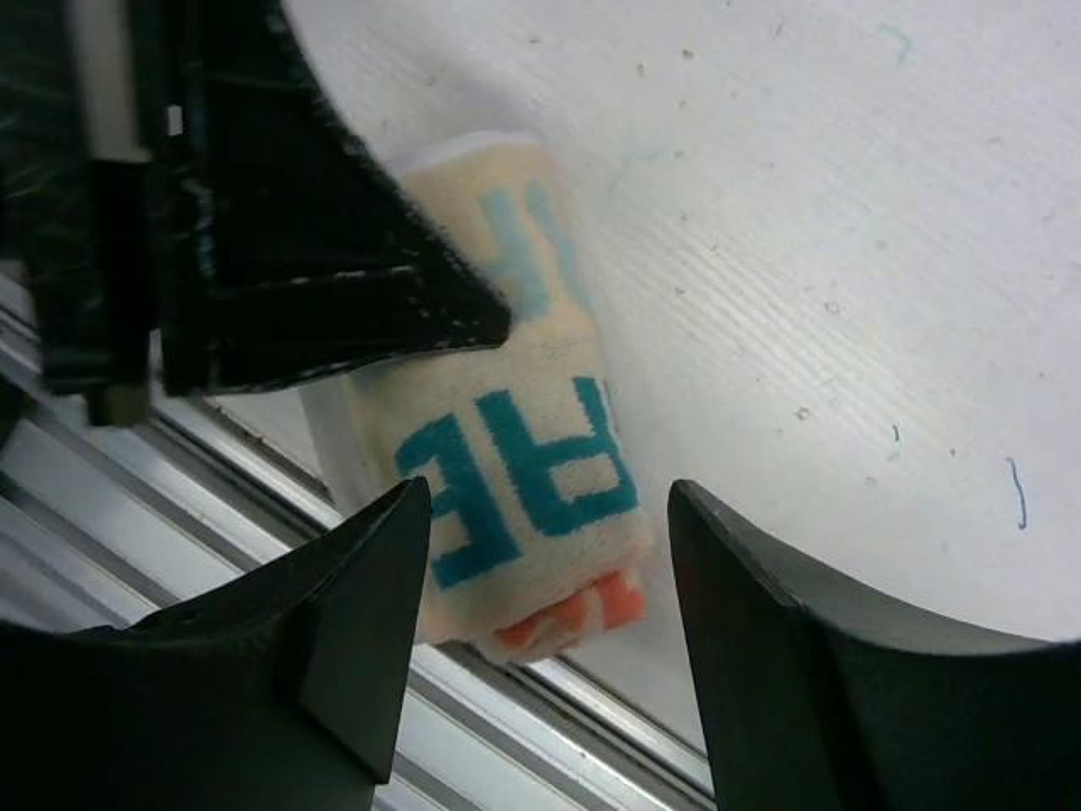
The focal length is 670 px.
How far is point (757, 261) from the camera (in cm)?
21.7
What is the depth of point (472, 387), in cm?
18.0
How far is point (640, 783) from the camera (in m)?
0.23
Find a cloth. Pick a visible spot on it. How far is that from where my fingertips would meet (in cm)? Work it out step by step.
Where the fingertips would meet: pixel (547, 496), depth: about 14.9 cm
Cloth: pixel (543, 531), depth: about 17.7 cm
Forward = object depth - fingertip depth = 17.7 - 14.9 = 2.8 cm
Right of the fingertips: about -0.2 cm
Down from the fingertips: about 1.3 cm
Straight-line distance = sqrt(forward^2 + right^2 + down^2) = sqrt(2.8^2 + (-0.2)^2 + 1.3^2) = 3.1 cm
